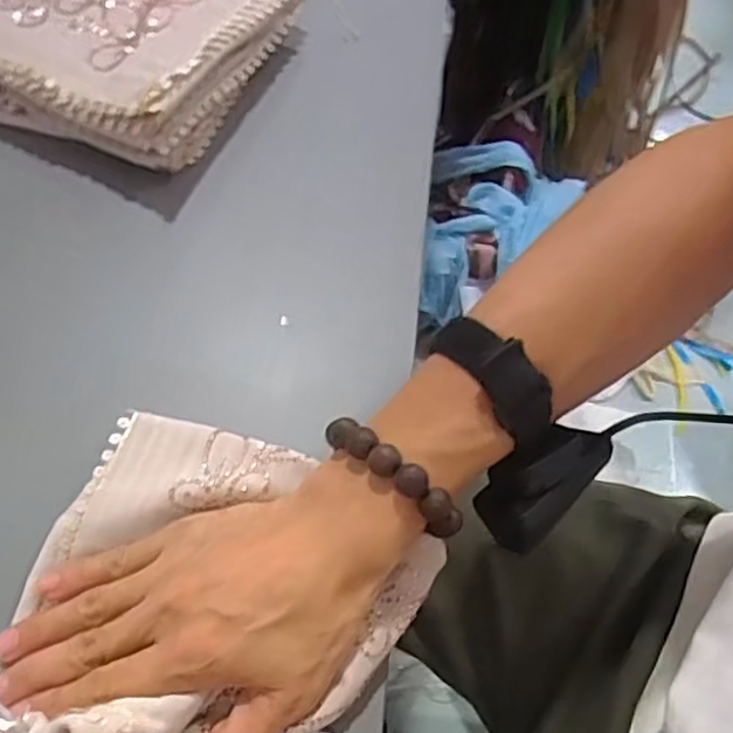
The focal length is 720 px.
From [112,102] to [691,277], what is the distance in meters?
0.332

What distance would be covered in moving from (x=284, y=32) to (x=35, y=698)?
0.457 metres

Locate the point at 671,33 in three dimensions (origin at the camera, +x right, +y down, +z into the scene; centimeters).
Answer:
(48.5, -51.6, 130.0)

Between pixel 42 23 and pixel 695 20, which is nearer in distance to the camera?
pixel 42 23

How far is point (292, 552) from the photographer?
0.303 m

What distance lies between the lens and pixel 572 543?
0.460 m

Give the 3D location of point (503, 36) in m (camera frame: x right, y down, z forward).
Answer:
(0.202, -0.481, 1.206)

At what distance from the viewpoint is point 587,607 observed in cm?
44.3

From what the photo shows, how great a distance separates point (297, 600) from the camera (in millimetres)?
292

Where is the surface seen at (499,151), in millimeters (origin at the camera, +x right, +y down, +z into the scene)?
(189, -298, 1128)

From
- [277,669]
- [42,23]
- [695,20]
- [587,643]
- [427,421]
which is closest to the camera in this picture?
[277,669]

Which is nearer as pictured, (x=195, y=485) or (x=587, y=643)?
(x=195, y=485)

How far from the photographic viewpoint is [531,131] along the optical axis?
1147 millimetres

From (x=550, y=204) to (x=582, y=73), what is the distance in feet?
0.827

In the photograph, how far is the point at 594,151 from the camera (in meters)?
1.287

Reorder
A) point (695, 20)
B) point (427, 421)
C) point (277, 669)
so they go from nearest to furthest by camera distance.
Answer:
point (277, 669) < point (427, 421) < point (695, 20)

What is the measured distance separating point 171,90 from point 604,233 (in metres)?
0.263

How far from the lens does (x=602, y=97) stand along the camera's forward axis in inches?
50.09

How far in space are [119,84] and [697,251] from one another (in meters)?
0.333

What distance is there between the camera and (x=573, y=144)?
126.9cm

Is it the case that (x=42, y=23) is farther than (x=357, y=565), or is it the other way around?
(x=42, y=23)

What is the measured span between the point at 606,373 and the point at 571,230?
0.211 ft

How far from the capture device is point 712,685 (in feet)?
1.067
